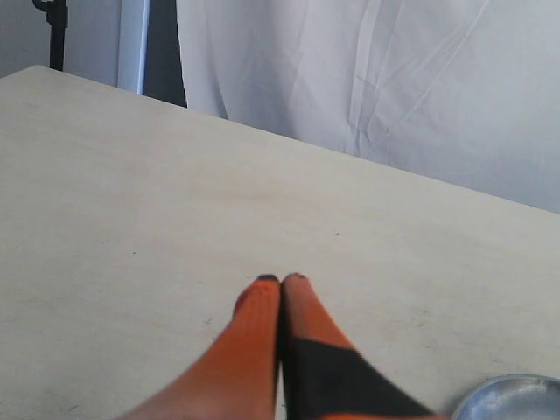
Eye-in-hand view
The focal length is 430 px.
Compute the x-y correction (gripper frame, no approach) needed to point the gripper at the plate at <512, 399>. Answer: Go 16.0 centimeters right and 16.9 centimeters down.
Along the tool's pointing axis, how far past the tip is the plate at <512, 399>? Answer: The plate at <512, 399> is 13.0 centimeters ahead.
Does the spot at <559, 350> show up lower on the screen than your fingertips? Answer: Yes.
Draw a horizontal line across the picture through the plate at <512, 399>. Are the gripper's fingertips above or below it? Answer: In the picture, the gripper's fingertips are above the plate at <512, 399>.
